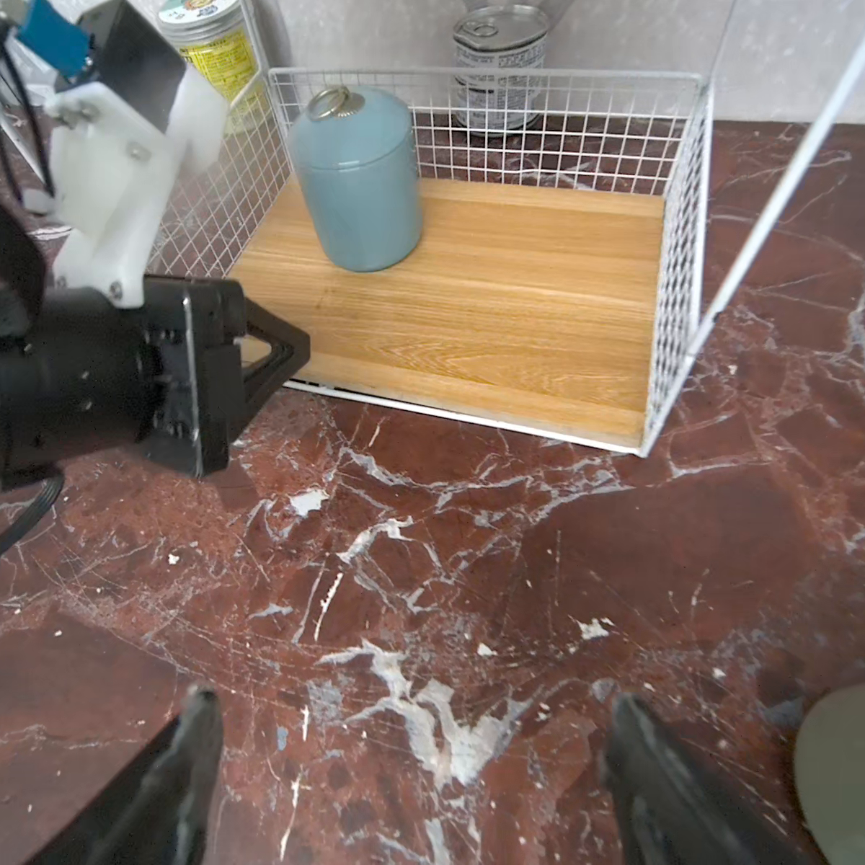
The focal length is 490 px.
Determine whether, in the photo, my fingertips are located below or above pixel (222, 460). below
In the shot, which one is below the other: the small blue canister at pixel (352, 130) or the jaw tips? the jaw tips
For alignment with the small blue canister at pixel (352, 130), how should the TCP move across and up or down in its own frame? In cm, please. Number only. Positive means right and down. (-3.6, -11.0)
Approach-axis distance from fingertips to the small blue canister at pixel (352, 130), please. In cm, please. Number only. 25.3
